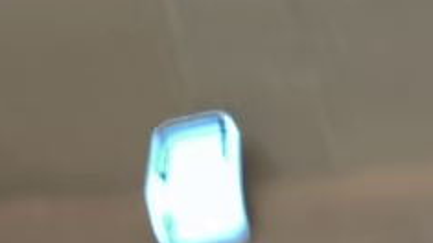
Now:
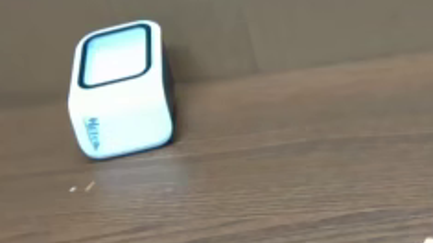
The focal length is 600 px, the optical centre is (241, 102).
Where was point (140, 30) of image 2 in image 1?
[215, 123]
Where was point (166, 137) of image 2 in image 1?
[243, 240]
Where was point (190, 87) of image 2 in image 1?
[263, 185]
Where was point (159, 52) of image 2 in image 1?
[235, 147]
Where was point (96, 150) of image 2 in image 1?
out of view
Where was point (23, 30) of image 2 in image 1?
[104, 122]
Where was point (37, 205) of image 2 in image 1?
out of view
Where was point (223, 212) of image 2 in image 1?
out of view
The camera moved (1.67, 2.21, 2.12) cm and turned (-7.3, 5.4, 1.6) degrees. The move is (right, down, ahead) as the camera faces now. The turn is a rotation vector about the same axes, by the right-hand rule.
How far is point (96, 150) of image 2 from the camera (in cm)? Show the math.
Match in image 1: out of view, so can't triangulate
Estimated depth ≈ 55.4 cm
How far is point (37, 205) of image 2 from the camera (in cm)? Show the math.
Match in image 1: out of view, so can't triangulate
Estimated depth ≈ 51.1 cm
